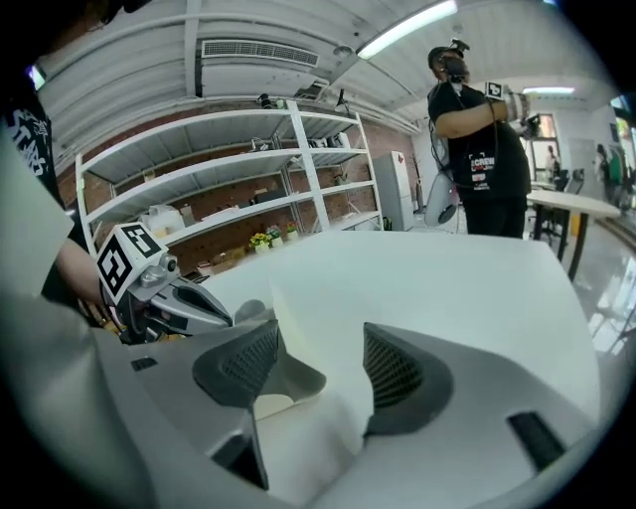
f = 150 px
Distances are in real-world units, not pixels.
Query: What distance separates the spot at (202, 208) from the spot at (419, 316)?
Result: 1.97 m.
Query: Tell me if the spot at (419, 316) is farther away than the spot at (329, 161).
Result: No.
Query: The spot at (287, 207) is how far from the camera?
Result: 1.92 m.
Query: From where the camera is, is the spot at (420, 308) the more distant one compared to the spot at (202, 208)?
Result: No.
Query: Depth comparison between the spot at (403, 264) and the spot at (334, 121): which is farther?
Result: The spot at (334, 121).
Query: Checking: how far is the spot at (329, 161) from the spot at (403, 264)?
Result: 2.09 m.
